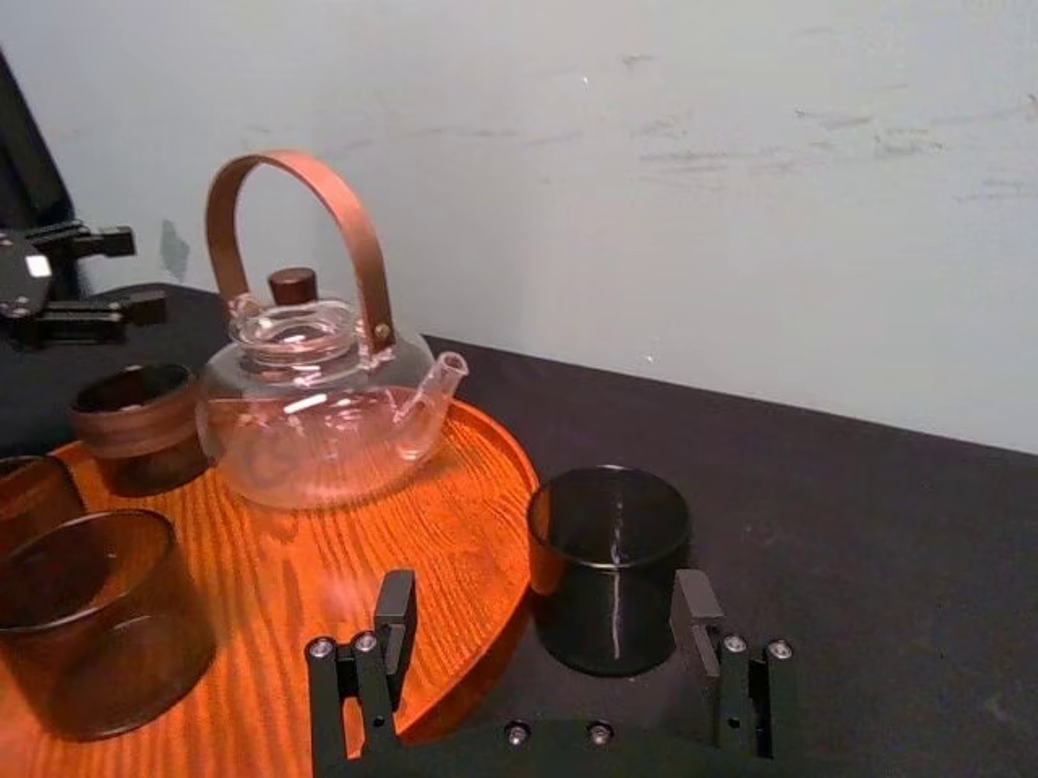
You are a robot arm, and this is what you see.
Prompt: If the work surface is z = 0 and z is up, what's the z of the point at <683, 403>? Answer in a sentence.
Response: It's 0.0 cm up.

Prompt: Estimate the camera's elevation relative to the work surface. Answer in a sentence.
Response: The camera is at 21.4 cm.

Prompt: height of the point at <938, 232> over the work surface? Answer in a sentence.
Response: It's 11.7 cm up.

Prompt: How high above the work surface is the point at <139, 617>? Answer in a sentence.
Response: Its height is 4.7 cm.

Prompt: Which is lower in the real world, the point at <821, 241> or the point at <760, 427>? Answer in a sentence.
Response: The point at <760, 427> is lower.

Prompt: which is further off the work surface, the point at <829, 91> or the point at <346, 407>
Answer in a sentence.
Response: The point at <829, 91> is higher.

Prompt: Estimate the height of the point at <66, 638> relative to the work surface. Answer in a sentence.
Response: Its height is 5.3 cm.

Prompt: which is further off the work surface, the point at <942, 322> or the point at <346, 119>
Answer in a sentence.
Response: It's the point at <346, 119>.

